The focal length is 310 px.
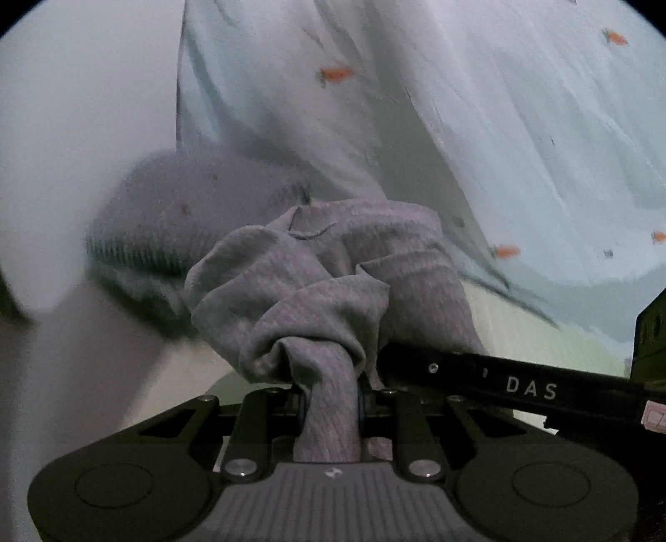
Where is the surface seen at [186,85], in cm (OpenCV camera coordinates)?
(-26.5, -38.4, 40.7)

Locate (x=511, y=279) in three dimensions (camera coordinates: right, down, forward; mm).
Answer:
(386, -49, 604)

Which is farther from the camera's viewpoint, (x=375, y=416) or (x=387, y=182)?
(x=387, y=182)

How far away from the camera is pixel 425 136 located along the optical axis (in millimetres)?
460

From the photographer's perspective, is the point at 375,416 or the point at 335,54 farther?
the point at 335,54

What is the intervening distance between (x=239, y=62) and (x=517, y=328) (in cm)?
74.0

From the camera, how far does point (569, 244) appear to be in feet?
1.673

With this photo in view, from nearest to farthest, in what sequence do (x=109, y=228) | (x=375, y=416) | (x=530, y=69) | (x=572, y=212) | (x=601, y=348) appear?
(x=375, y=416), (x=109, y=228), (x=530, y=69), (x=572, y=212), (x=601, y=348)

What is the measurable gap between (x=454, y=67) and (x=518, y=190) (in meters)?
0.249

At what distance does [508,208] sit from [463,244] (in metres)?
0.120

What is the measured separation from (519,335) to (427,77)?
51.9 centimetres

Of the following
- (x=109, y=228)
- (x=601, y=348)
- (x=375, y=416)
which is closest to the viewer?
(x=375, y=416)

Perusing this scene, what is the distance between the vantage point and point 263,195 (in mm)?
384

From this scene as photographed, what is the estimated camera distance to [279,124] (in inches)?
18.93

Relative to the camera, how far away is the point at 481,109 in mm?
404

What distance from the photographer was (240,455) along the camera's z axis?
0.208 ft

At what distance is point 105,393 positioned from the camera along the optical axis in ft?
0.813

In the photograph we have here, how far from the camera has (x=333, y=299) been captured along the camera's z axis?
0.126 metres

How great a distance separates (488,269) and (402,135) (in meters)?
0.329

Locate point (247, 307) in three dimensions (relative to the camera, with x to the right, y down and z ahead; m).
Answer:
(-0.040, 0.003, 0.136)

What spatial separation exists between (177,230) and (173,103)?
0.282 meters

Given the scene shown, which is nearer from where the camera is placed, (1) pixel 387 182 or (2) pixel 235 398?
(2) pixel 235 398

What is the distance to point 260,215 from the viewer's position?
1.186 ft
